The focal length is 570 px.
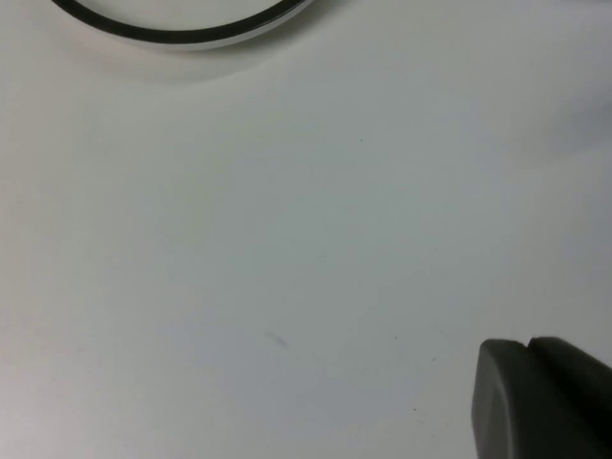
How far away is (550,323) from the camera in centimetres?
26.9

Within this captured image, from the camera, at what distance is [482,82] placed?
306 mm

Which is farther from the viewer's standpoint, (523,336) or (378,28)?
(378,28)

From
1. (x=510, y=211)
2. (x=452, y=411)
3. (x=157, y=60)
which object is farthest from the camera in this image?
(x=157, y=60)

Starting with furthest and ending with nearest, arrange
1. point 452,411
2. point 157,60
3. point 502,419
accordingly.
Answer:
point 157,60 > point 452,411 > point 502,419

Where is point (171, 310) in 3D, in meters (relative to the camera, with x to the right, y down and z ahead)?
(-0.063, 0.038, 0.269)

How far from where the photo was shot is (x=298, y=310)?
0.886 feet

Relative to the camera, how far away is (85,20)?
0.289 meters

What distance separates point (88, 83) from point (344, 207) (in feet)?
0.493

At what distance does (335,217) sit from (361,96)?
0.222 ft

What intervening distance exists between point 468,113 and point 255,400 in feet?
0.586

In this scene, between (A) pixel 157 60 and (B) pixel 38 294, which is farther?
(A) pixel 157 60

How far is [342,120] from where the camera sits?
299 mm

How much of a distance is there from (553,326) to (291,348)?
122mm

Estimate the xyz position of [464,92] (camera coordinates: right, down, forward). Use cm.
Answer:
(8.3, -7.2, 30.4)

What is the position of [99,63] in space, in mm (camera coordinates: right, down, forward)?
(-110, -89, 308)

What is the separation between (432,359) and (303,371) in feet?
0.194

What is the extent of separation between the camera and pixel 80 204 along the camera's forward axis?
0.284 metres

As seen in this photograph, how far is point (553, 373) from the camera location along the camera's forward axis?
0.101m

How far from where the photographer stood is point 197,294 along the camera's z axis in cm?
27.2

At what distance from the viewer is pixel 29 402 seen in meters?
0.257

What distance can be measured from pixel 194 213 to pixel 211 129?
0.152ft
